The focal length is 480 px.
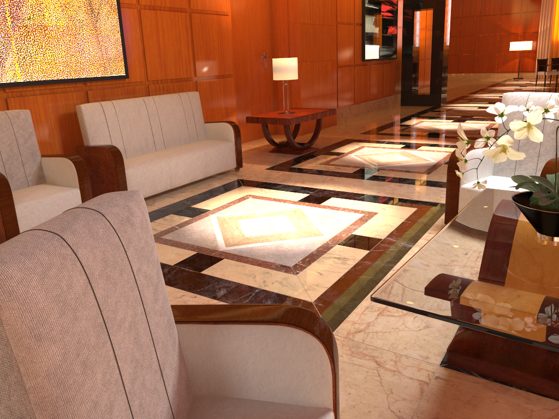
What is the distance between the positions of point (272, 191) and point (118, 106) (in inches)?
68.0

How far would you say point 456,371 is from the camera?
6.53 ft

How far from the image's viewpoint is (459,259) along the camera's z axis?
6.15 feet

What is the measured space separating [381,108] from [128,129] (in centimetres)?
796

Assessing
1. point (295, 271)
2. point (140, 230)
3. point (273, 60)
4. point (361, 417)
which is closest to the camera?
point (140, 230)

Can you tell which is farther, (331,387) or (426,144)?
(426,144)

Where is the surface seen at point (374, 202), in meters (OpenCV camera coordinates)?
(0.85, 0.11, 4.29)

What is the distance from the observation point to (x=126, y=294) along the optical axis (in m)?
1.07

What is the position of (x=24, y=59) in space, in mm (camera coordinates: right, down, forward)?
(-2193, -1126, 4156)

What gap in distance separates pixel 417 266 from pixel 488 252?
0.33 meters

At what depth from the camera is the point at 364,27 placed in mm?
9982

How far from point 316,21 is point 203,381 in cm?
758

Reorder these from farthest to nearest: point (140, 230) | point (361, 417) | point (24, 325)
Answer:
point (361, 417) → point (140, 230) → point (24, 325)

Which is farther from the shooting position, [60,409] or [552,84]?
[552,84]

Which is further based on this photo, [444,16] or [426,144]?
[444,16]

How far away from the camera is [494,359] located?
6.40 feet

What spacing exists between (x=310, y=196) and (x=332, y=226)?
2.88ft

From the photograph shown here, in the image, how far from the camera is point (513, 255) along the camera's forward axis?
6.19 ft

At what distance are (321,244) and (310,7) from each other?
18.5ft

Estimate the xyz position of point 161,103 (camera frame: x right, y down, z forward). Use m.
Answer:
(-1.26, -0.93, 5.19)

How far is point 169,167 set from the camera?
187 inches

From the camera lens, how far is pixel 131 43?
16.9 ft

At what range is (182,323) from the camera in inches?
52.9
